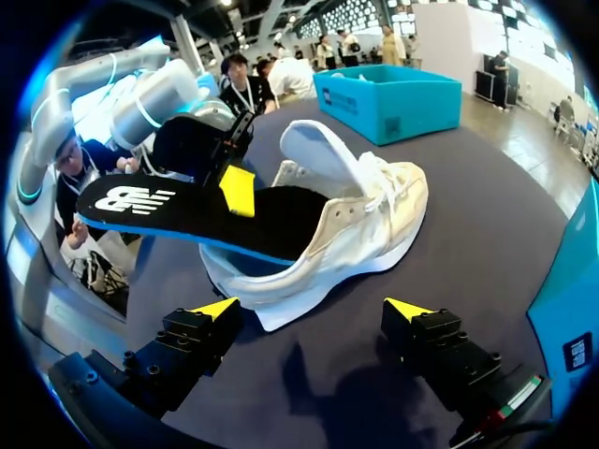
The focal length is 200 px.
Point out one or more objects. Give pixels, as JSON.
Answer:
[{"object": "insole", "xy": [177, 215]}]

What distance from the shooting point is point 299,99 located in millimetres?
1730

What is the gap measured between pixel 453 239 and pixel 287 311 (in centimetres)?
22.6

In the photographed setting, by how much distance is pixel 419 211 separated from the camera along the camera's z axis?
8.22 inches

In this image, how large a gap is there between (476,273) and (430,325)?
19.4cm

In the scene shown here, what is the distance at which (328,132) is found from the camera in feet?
0.406

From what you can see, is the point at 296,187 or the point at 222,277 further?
the point at 296,187

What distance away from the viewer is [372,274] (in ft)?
0.716

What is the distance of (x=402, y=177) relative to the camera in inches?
7.99

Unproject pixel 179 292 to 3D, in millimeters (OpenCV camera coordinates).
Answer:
(-221, 103, 260)

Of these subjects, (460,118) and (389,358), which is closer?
(389,358)

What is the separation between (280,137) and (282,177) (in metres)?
0.402

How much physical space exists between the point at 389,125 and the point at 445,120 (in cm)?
19.4

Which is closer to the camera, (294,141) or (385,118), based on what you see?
(294,141)

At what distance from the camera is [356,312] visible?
195 mm

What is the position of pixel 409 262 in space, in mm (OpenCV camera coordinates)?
(116, 39, 215)

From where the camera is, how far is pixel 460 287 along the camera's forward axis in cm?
17.6

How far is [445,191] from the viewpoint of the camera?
0.878ft
